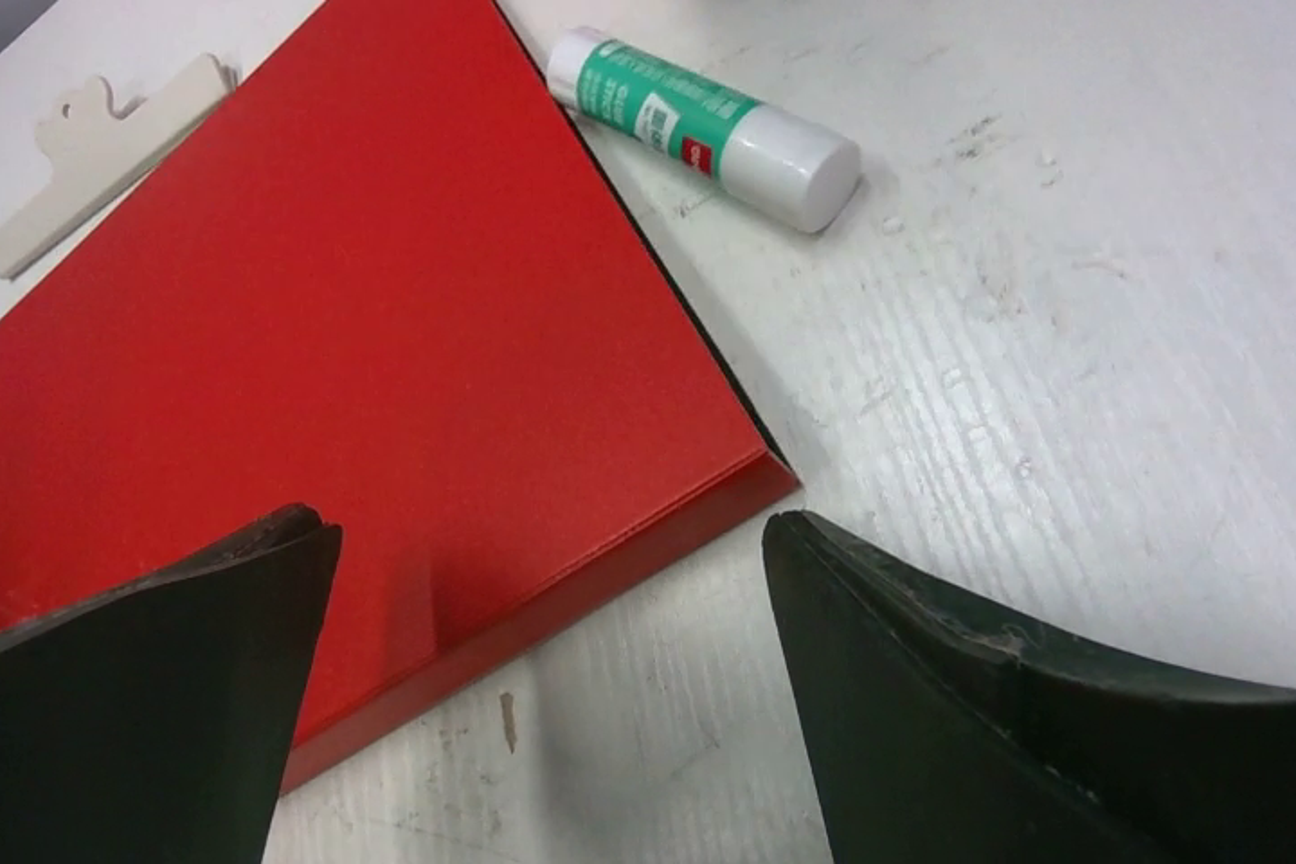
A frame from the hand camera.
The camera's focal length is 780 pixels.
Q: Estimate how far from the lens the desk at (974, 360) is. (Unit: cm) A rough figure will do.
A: Looking through the camera, the desk at (974, 360) is about 15cm away.
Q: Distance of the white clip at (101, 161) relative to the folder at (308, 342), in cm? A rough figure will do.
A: Between the folder at (308, 342) and the white clip at (101, 161), the distance is 19cm.
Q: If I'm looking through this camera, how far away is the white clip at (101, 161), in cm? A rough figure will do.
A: The range from the camera to the white clip at (101, 161) is 32cm.
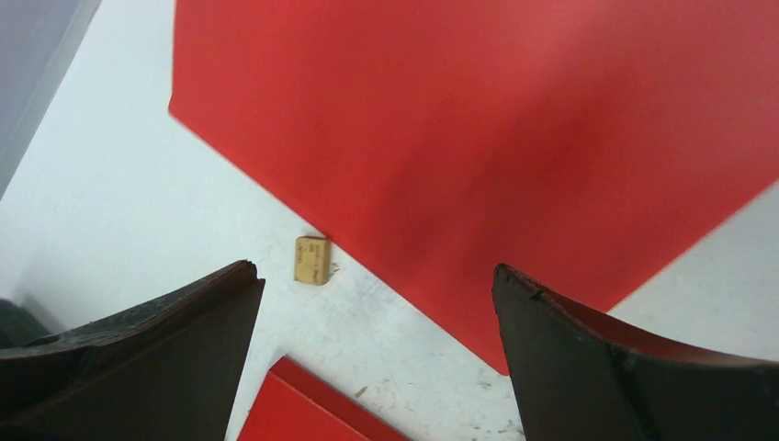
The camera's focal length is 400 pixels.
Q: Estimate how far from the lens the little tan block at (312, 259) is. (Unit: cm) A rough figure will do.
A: Looking through the camera, the little tan block at (312, 259) is about 27cm away.
